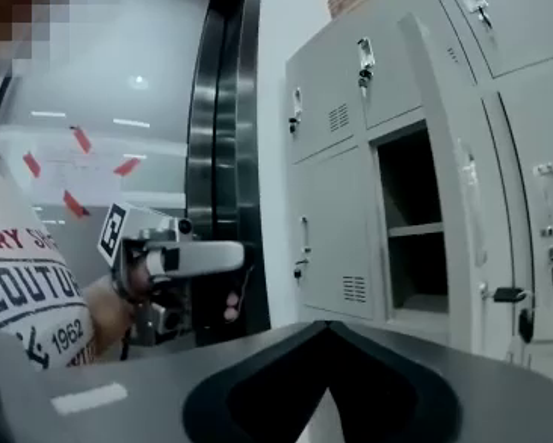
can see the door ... Yes
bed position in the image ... Bed not found
